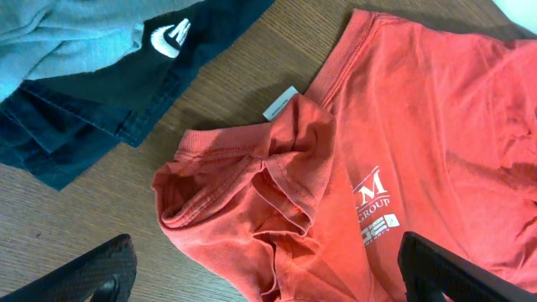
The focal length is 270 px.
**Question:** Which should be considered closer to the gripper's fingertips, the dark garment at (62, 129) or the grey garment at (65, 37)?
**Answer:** grey garment

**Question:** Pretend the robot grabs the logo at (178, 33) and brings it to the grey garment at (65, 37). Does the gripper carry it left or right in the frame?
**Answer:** left

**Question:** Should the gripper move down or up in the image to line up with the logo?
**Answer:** up

